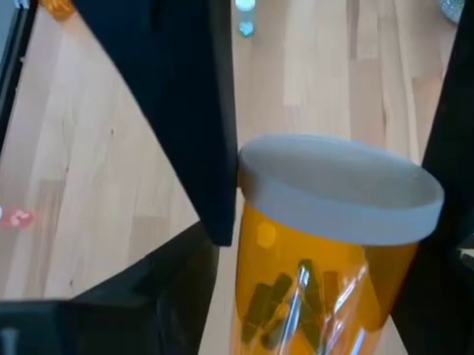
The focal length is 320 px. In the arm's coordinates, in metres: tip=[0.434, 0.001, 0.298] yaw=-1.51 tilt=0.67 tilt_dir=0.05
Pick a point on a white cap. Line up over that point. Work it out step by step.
White cap: at (344, 191)
Spot straight below the gripper: (297, 232)
Offset right in the image ≈ 0.004 m
Offset up in the image ≈ 0.001 m
Image right, in the arm's axes = (cos(yaw), sin(yaw)) = (cos(-1.51), sin(-1.51)) = (0.061, -0.998)
Image up, in the arm's axes = (-sin(yaw), cos(yaw)) = (0.998, 0.061)
Move = offset right × image right + offset up × image up = 0.004 × (0.061, -0.998) + 0.001 × (0.998, 0.061) = (0.001, -0.004) m
Target = tip + move = (0.434, 0.001) + (0.001, -0.004) = (0.435, -0.003) m
Length of the move = √(0.001² + (-0.004)²) = 0.004 m
Lined up already (within 0.02 m)? 0.004 < 0.02, so yes
